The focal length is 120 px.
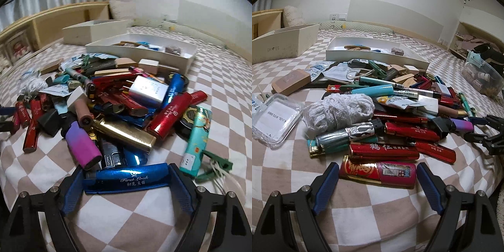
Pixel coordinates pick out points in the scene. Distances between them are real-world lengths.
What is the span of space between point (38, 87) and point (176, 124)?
0.835ft

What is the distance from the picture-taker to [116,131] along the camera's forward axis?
0.122m

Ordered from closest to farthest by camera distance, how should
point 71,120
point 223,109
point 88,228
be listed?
1. point 88,228
2. point 71,120
3. point 223,109

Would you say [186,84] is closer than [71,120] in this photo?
No

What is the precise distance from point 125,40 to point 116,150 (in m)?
0.528

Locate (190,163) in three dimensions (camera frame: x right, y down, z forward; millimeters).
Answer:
(63, 35, 100)

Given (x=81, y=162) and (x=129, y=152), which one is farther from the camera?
(x=129, y=152)

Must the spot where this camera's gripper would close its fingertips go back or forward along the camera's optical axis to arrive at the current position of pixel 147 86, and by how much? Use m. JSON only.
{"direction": "forward", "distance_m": 0.027}

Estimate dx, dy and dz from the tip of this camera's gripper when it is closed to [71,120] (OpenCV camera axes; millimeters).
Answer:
(-71, -53, 12)

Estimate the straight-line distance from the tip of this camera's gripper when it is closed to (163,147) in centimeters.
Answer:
4.4

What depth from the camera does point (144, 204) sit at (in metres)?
0.087

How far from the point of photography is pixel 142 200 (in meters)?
0.090

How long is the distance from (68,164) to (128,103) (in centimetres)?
9.4

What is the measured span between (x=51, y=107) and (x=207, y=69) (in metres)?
0.423

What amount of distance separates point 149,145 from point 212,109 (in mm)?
141

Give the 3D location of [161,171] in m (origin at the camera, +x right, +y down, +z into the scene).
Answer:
(0.032, 0.040, 0.098)

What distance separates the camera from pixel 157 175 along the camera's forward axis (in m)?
0.097

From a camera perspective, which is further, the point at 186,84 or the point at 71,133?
the point at 186,84

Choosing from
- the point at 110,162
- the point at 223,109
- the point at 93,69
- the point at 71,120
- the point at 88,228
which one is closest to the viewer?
the point at 88,228

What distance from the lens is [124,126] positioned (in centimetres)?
12.6

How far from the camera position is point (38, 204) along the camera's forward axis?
0.167ft

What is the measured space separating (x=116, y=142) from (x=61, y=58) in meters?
0.366

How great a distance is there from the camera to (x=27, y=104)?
7.19 inches

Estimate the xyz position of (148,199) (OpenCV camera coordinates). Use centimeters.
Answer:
(2.0, 6.4, 9.1)

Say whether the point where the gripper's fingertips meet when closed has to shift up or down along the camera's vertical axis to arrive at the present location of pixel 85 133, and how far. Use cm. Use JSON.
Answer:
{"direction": "up", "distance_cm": 3.7}

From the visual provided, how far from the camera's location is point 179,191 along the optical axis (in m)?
0.075

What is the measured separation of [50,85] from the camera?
0.220 m
